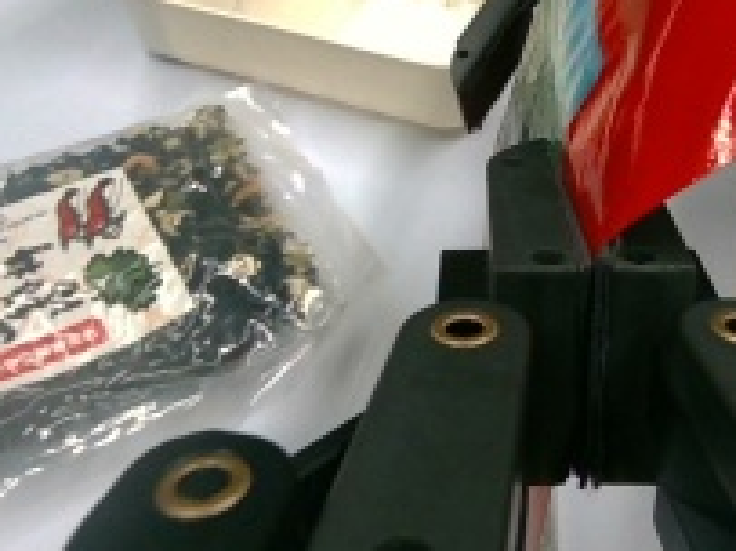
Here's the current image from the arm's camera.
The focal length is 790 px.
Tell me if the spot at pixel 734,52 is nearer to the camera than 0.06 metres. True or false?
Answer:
False.
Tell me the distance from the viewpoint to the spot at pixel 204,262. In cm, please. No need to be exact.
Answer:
35 centimetres.
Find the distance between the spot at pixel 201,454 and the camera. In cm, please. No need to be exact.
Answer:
7 centimetres.
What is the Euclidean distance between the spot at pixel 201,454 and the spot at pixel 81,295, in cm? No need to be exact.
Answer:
30 centimetres.
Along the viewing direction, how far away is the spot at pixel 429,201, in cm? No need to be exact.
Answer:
41 centimetres.
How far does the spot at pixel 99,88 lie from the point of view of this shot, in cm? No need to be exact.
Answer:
48 centimetres.
